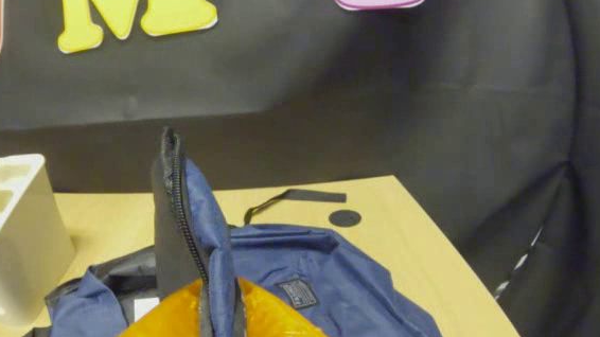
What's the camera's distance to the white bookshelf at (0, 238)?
Depth: 26 cm.
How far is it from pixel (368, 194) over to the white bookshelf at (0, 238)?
roughly 61 cm
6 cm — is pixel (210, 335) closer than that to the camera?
no
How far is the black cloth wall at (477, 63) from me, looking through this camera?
About 58 cm from the camera.
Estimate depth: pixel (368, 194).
The camera is 68 cm from pixel (368, 194).
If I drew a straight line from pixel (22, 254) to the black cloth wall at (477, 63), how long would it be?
The distance is about 80 cm.
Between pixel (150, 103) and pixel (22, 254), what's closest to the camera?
Looks like pixel (22, 254).
